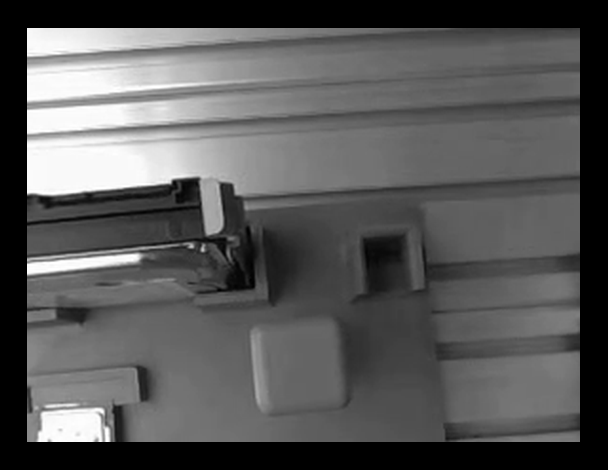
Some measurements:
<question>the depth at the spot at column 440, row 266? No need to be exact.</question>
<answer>38 cm</answer>
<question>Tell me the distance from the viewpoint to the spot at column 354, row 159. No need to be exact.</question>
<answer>38 cm</answer>
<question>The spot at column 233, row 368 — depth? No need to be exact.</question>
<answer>36 cm</answer>
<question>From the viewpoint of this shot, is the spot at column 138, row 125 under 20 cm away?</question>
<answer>no</answer>
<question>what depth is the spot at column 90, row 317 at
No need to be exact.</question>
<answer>36 cm</answer>
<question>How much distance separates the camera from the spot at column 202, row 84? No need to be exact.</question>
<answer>39 cm</answer>
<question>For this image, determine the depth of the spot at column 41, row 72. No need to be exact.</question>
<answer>39 cm</answer>
